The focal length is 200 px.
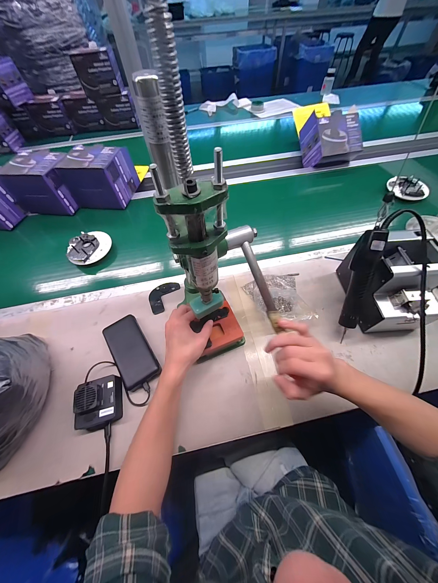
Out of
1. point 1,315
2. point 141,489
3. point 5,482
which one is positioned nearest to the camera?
point 141,489

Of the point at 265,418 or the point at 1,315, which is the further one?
the point at 1,315

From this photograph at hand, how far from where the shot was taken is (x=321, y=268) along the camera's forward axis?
563mm

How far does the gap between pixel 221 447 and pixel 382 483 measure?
1.335 feet

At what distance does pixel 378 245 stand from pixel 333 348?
225 millimetres

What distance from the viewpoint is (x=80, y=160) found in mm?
653

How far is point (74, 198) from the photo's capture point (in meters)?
0.714

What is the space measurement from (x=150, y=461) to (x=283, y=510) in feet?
0.735

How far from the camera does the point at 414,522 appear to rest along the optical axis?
0.430 meters

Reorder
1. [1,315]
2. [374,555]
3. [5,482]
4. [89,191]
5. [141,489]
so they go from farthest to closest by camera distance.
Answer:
[89,191], [1,315], [5,482], [141,489], [374,555]

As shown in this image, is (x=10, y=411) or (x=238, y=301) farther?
(x=238, y=301)

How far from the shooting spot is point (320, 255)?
0.588 metres

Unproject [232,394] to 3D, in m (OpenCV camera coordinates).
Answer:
(0.027, 0.208, 0.413)

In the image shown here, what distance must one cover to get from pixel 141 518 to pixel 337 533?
255 millimetres

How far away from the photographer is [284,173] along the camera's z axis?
94.9 cm

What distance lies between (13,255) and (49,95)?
87.0 centimetres

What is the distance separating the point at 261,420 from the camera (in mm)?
386

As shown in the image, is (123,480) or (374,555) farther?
(123,480)

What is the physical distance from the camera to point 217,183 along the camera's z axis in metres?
0.202

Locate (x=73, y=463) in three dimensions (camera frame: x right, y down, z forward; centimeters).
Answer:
(-25.2, 29.9, 35.6)

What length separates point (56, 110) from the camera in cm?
101.7

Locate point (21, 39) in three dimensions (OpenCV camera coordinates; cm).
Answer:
(-132.6, -169.3, 137.4)

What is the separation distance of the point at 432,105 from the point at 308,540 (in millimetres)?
2303
